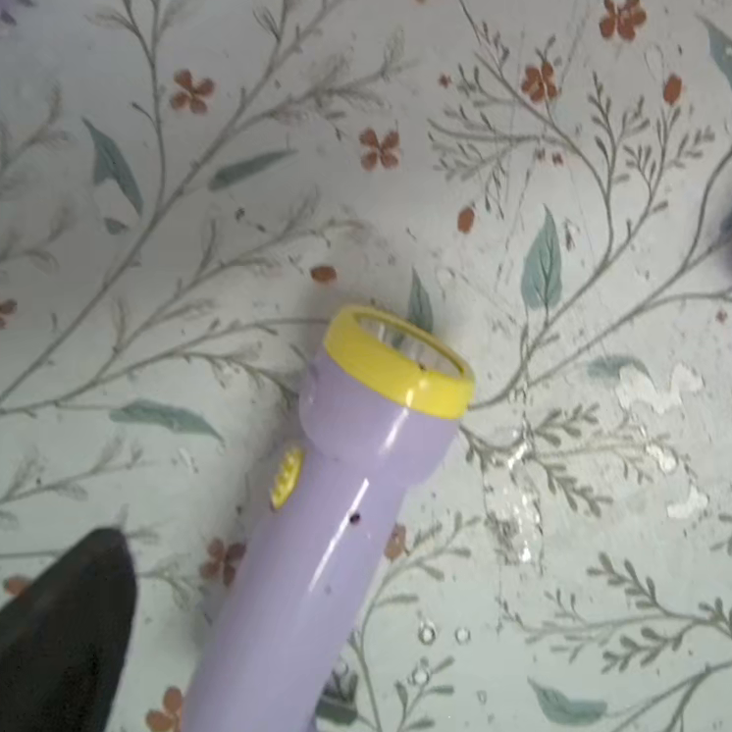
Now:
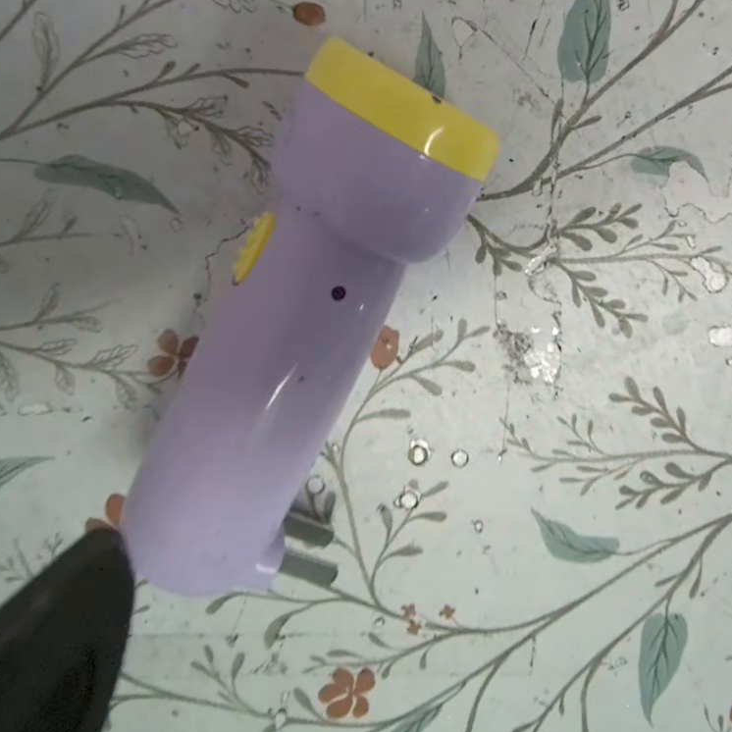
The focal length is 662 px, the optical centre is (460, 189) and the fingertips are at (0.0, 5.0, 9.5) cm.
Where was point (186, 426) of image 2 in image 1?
[234, 636]
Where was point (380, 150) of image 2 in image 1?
[381, 409]
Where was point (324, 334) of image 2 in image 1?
[344, 552]
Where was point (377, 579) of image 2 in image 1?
out of view
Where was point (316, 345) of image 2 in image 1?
[338, 562]
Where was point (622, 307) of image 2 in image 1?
[591, 492]
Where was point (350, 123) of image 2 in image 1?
[357, 388]
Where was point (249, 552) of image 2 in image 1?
out of view
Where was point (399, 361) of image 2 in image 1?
[407, 552]
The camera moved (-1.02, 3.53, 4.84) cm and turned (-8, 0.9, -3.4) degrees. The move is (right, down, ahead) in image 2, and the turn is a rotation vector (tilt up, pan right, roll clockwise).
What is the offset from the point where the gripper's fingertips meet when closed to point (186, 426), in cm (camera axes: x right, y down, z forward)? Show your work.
Same point in image 1: (234, 636)
Lens distortion: small, but non-square pixels can throw off triangulation
Depth by eye ≈ 14.9 cm
Right of the camera ≈ -6.1 cm
Down from the camera ≈ 5.0 cm
From the fingertips = (right, down, depth) - fingertips = (-6.1, 5.0, 14.9) - (0.0, 5.0, 9.5) = (-6.1, 0.0, 5.4) cm
Between the fingers? no
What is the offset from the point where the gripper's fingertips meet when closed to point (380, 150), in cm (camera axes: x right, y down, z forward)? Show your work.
Same point in image 1: (381, 409)
Lens distortion: small, but non-square pixels can throw off triangulation
Depth by eye ≈ 13.5 cm
Right of the camera = (x - centre x) * depth / focal length = (380 - 460) * 13.5 / 662 = -1.6 cm
Down from the camera = (y - centre y) * depth / focal length = (150 - 189) * 13.5 / 662 = -0.8 cm
From the fingertips = (right, down, depth) - fingertips = (-1.6, -0.8, 13.5) - (0.0, 5.0, 9.5) = (-1.6, -5.8, 4.0) cm
Between the fingers? no
